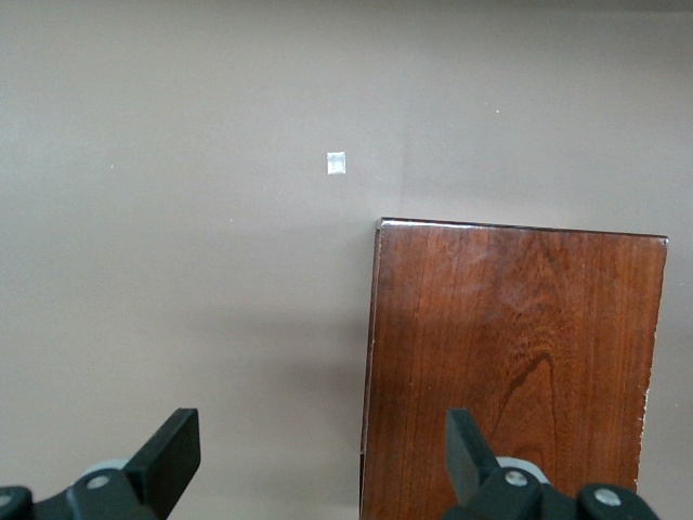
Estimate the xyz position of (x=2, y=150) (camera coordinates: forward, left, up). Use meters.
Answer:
(0.584, 0.487, 0.161)

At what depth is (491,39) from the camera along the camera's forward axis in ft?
1.826

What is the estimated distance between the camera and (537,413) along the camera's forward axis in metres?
0.384

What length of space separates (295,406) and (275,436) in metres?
0.053

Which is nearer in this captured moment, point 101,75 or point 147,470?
point 147,470

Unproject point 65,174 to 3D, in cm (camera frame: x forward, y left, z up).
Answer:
(58.5, 40.0, 12.6)

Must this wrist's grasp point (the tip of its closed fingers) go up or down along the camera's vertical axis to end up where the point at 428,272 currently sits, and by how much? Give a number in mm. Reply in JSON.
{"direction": "up", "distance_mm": 55}

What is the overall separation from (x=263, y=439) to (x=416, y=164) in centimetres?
45.0

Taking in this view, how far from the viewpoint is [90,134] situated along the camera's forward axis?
1.901 ft

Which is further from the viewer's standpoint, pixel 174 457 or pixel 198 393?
pixel 198 393

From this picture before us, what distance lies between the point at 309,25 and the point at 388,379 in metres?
0.469

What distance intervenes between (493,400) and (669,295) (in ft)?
1.252

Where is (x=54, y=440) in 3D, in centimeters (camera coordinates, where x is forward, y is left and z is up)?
(61.8, 43.8, -26.1)

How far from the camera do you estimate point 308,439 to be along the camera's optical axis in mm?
608

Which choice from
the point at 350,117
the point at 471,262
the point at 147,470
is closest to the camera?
the point at 147,470

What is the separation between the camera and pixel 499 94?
1.848ft

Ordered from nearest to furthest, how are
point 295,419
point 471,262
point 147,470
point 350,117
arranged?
point 147,470
point 471,262
point 350,117
point 295,419

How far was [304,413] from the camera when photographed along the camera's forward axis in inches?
23.83

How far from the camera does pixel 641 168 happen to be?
0.568 metres

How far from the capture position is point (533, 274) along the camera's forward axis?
0.374m

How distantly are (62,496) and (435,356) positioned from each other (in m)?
0.314

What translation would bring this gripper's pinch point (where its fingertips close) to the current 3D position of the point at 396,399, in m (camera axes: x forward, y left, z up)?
(0.221, -0.054, -0.061)

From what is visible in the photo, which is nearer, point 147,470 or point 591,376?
point 147,470

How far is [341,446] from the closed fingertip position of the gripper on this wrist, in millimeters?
488

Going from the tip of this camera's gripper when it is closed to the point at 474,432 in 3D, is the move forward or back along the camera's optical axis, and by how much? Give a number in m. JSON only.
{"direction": "back", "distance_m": 0.038}

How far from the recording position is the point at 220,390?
0.606 meters

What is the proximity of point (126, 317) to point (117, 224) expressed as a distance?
134 millimetres
